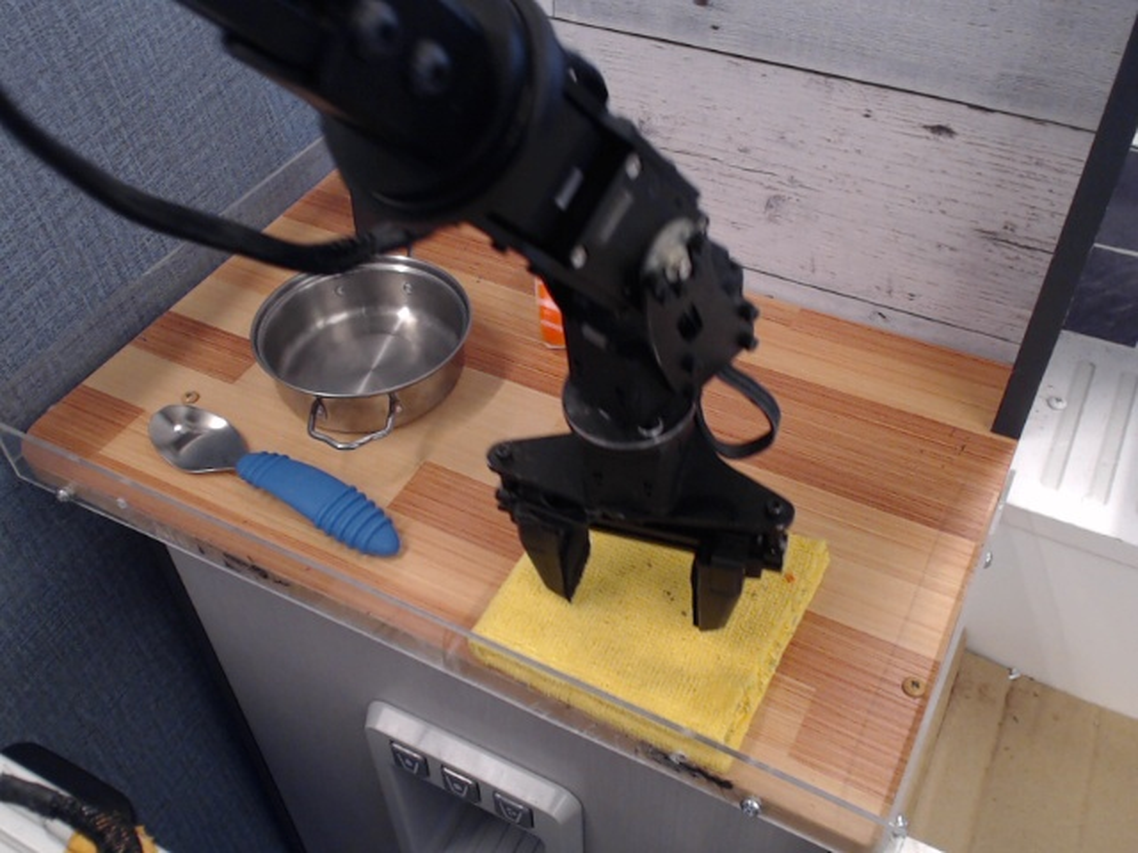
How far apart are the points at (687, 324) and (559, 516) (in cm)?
10.1
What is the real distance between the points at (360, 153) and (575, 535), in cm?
21.9
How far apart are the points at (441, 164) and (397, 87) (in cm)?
1.7
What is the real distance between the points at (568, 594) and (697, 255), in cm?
17.4
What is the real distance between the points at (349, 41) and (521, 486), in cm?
22.6
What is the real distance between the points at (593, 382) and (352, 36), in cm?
15.3
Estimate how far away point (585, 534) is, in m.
0.407
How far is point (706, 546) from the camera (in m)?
0.354
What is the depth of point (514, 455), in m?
0.362
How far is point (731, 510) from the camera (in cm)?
34.0
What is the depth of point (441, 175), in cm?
19.4
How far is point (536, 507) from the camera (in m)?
0.366
